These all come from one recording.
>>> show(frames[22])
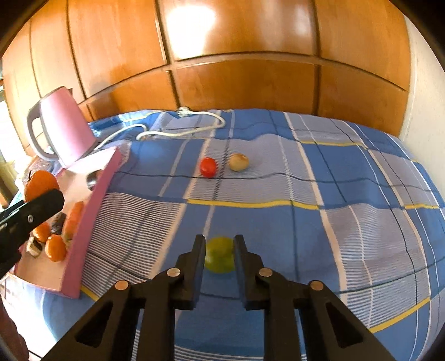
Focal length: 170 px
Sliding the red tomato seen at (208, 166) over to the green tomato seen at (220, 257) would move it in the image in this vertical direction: down.
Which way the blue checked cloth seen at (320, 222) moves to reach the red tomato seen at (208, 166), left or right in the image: left.
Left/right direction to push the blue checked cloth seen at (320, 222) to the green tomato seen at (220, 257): left.
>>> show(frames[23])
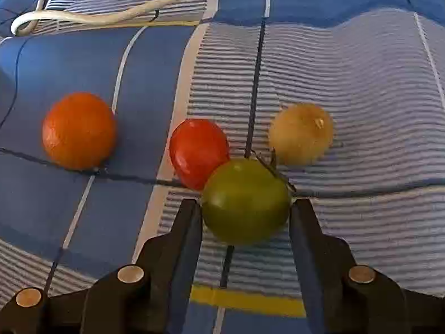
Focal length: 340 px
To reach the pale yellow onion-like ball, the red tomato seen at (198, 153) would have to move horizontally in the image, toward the right.
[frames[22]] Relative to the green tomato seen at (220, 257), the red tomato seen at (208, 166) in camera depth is farther.
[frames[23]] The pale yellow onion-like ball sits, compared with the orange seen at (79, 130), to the right in the photo.
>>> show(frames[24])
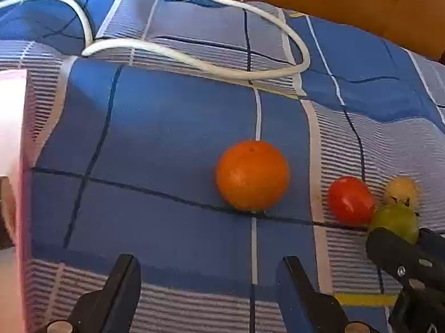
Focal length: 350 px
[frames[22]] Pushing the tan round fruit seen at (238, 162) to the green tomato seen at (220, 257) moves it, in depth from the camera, closer
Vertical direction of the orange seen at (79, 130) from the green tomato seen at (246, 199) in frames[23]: up
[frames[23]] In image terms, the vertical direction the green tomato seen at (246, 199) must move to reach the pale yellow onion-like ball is up.
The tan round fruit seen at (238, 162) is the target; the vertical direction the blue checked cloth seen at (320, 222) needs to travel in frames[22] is up.
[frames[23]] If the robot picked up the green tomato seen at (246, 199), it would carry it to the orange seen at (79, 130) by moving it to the left in the frame.
